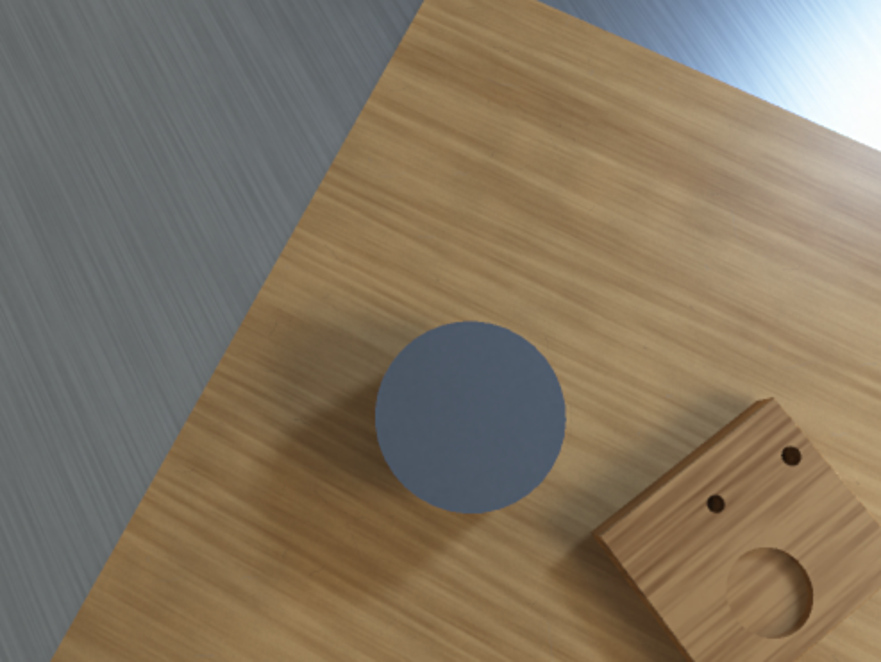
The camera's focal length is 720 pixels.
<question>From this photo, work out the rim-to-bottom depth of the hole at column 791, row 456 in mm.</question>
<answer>12</answer>
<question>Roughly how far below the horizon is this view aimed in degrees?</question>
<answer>79</answer>
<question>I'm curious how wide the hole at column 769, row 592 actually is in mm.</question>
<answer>29</answer>
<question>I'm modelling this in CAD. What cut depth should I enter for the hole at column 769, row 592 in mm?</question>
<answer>4</answer>
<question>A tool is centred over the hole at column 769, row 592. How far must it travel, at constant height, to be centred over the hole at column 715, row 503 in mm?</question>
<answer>33</answer>
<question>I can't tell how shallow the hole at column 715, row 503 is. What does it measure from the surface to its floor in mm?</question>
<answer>11</answer>
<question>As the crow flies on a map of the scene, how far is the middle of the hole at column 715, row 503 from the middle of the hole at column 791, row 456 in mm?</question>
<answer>32</answer>
